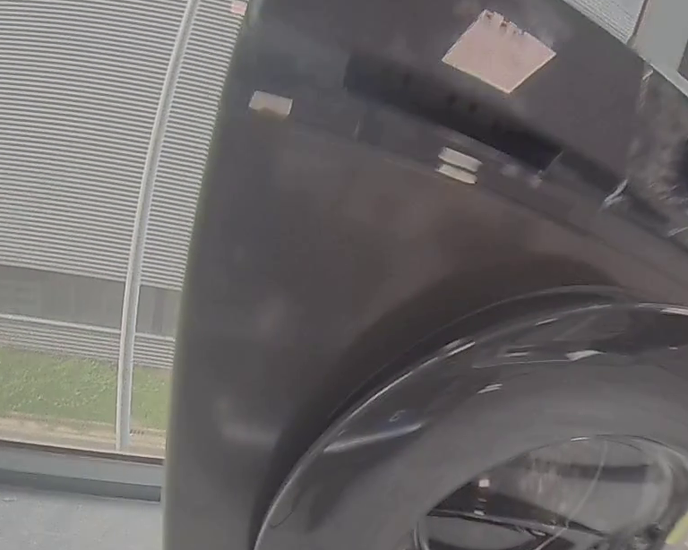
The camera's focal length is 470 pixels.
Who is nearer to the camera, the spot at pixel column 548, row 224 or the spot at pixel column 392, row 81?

spot at pixel column 392, row 81

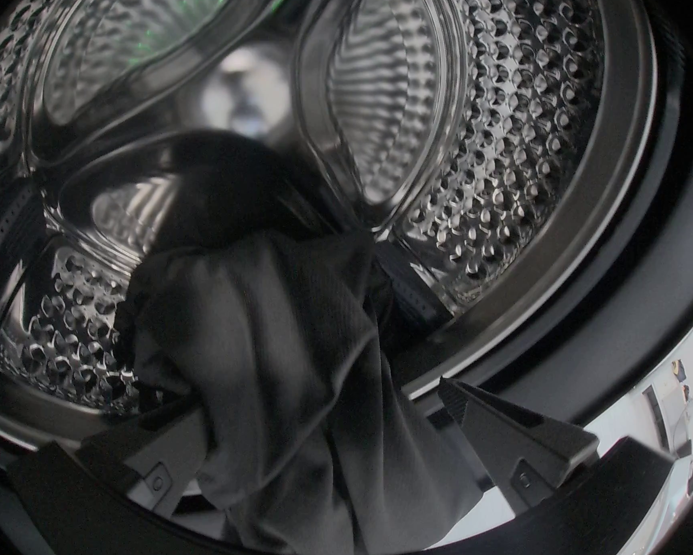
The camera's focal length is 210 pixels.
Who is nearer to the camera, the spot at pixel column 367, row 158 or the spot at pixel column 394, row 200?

spot at pixel column 367, row 158

